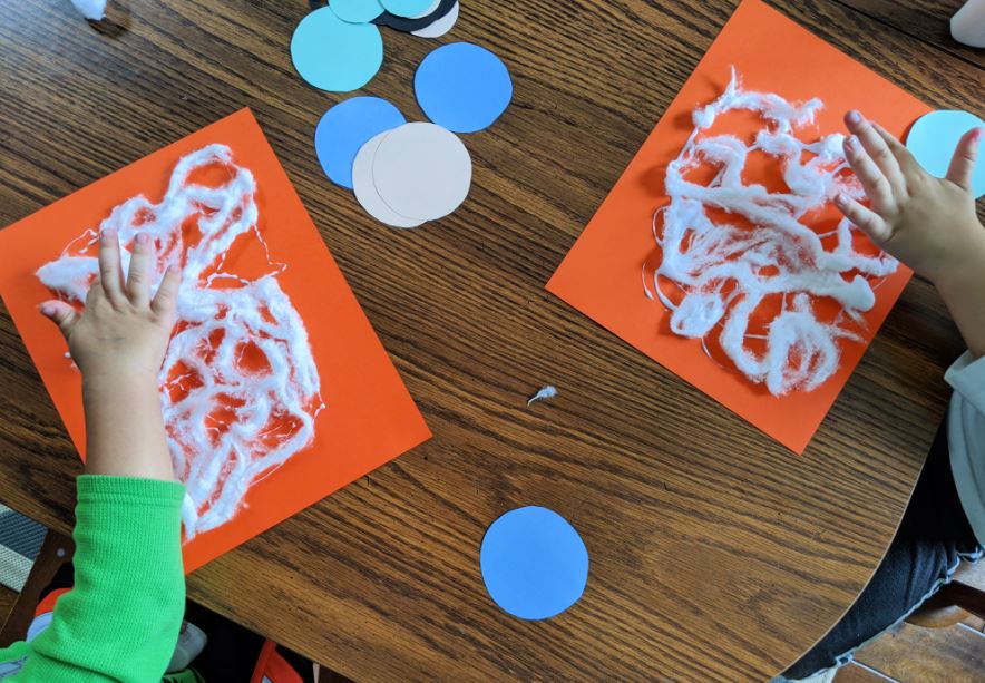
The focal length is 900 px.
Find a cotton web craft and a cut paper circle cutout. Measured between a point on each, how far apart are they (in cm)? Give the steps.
Cotton web craft: at (214, 335), depth ~ 66.6 cm
Cut paper circle cutout: at (534, 563), depth ~ 63.7 cm
Gap in the image plane ~ 28.5 cm
Depth gap = 66.6 - 63.7 = 2.9 cm
Straight-line distance = sqrt(gap in the image plane**2 + depth gap**2) = sqrt(28.5**2 + 2.9**2) = 28.6 cm
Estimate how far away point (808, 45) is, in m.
0.71
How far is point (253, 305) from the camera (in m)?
0.67
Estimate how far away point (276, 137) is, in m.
0.69
